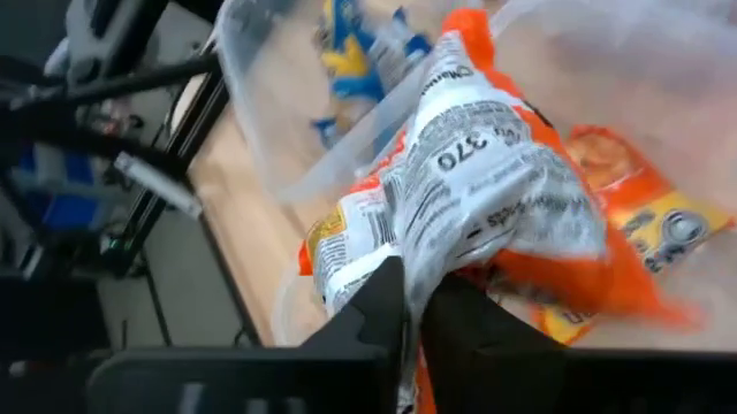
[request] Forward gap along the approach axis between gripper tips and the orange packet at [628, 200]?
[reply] That'd be 13.2 cm.
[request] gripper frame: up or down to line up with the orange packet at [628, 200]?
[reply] It's down in the gripper's frame.
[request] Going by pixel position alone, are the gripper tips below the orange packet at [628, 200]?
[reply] Yes.
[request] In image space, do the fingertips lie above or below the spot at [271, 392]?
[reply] The fingertips appear above the spot at [271, 392] in the shot.
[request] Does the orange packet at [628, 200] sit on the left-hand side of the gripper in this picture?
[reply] No
